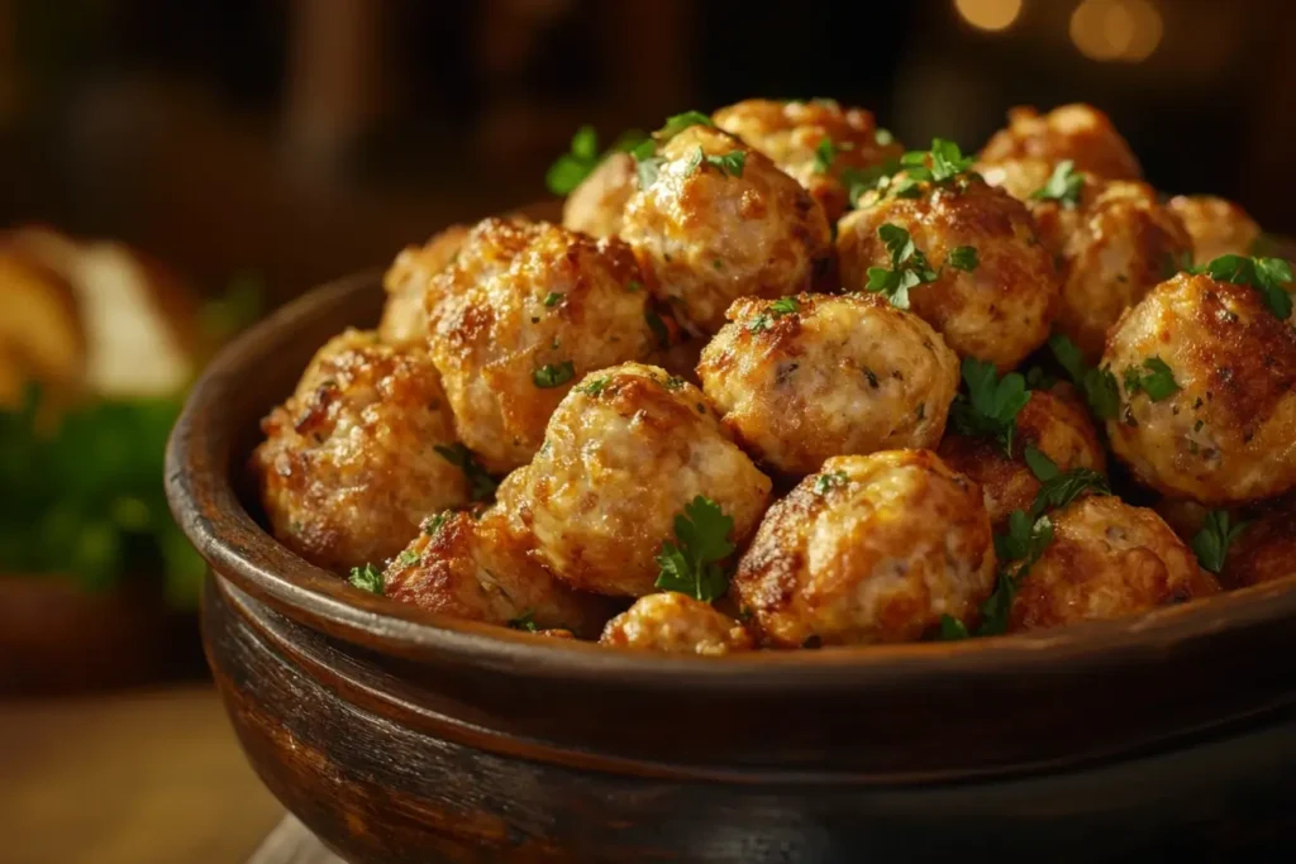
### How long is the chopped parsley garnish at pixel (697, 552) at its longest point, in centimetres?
About 1.5 centimetres

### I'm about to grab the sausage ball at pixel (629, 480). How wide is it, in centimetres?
About 3.6 centimetres

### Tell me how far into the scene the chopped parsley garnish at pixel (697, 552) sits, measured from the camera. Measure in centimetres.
About 35.1 centimetres

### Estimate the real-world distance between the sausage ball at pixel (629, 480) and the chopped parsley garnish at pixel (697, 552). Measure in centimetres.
About 1.6 centimetres

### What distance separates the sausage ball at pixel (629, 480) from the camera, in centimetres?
About 35.2 centimetres

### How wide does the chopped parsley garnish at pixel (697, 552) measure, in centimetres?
About 1.0 centimetres

